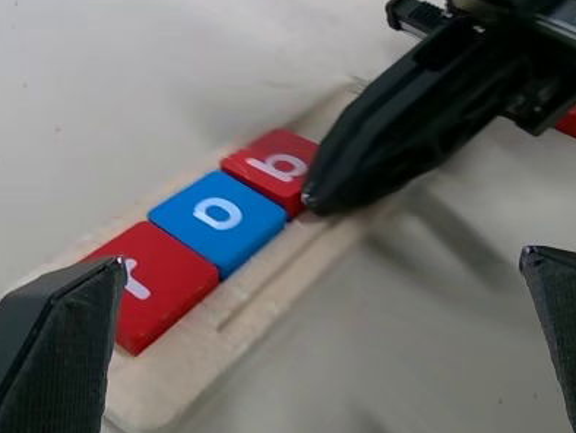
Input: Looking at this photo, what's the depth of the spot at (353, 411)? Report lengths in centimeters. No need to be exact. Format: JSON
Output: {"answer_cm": 14}
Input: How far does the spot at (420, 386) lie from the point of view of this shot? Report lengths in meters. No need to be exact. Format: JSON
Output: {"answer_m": 0.15}
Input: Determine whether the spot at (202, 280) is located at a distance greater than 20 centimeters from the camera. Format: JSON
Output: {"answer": false}
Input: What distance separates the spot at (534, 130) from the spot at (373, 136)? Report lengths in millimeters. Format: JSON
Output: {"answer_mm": 54}
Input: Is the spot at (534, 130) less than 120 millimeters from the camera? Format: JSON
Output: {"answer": false}
